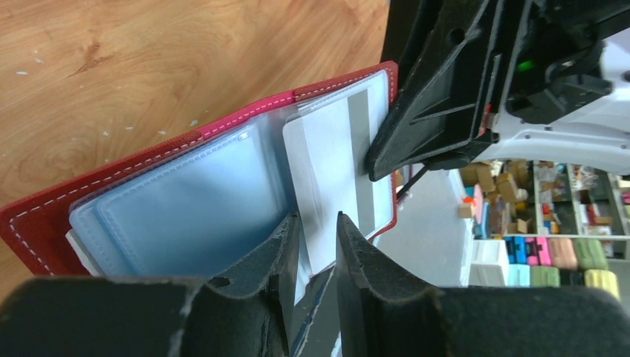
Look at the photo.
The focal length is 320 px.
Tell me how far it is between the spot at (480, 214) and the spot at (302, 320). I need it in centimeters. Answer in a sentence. distance from the spot at (480, 214) to the spot at (302, 320) is roughly 360.3 cm
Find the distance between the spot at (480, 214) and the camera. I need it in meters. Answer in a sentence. The spot at (480, 214) has a depth from the camera of 3.455 m.
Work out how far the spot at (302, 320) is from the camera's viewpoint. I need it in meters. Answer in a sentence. The camera is separated from the spot at (302, 320) by 0.309 m.
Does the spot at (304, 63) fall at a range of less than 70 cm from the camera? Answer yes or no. Yes
